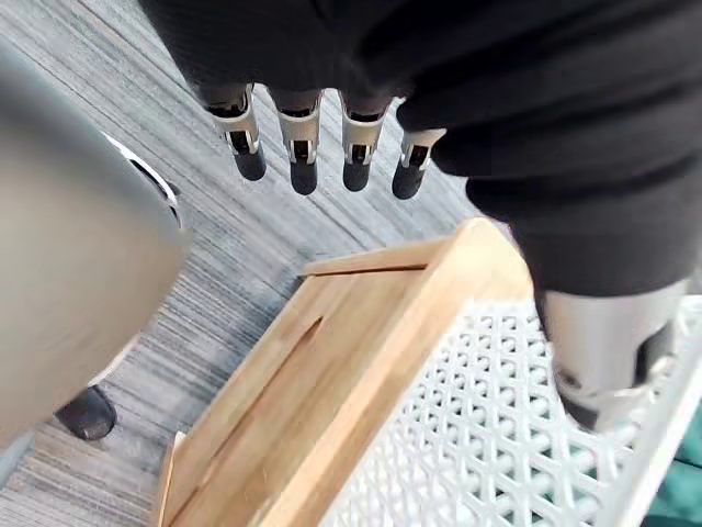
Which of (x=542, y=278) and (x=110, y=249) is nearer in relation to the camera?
(x=542, y=278)

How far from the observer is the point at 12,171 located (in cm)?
7.1

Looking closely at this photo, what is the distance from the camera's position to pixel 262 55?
0.068 meters

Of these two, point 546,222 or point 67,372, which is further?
point 67,372

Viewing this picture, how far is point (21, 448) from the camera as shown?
0.467 m

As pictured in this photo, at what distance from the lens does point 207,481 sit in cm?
31.1

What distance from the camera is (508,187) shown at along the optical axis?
0.203ft

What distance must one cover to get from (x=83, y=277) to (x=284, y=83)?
8.3 cm

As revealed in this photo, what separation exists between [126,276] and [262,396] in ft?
0.898

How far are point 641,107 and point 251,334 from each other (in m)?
0.598

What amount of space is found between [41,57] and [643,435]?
788 millimetres

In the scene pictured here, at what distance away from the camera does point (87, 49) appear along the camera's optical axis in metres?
0.511

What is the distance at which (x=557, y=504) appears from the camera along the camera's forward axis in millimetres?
103

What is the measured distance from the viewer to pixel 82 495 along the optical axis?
0.492 metres

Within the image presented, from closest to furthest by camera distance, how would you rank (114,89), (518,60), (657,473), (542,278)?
1. (518,60)
2. (542,278)
3. (657,473)
4. (114,89)

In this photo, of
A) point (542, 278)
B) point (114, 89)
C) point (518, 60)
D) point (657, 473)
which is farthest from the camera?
point (114, 89)

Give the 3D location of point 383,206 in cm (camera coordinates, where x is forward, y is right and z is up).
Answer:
(69.1, 4.8, 14.0)

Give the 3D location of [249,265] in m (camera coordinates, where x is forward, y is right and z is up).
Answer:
(0.587, -0.198, 0.015)

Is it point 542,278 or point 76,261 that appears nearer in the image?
point 542,278

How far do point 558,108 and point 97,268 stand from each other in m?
0.125

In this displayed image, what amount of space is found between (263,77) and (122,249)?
0.074 metres

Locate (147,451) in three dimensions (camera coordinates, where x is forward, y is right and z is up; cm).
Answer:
(52.3, -33.8, -28.3)

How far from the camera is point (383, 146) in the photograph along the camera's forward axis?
0.695m
